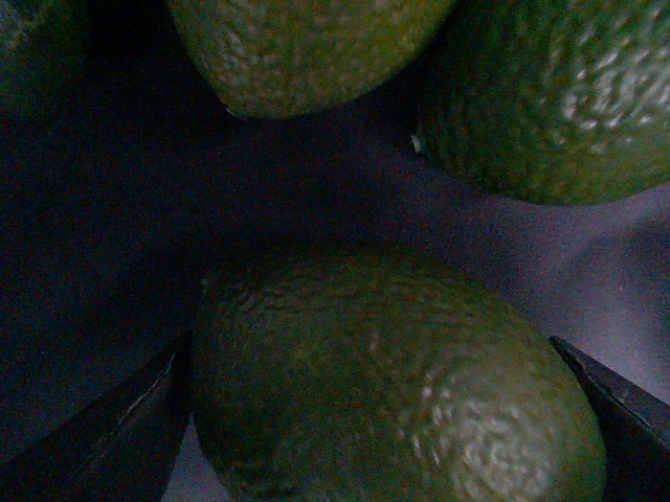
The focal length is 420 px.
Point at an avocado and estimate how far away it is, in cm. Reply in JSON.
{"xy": [387, 377], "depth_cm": 6.2}
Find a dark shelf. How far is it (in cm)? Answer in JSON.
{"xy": [315, 199], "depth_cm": 11.3}
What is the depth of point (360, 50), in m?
0.072
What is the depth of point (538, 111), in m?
0.067
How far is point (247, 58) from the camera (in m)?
0.070
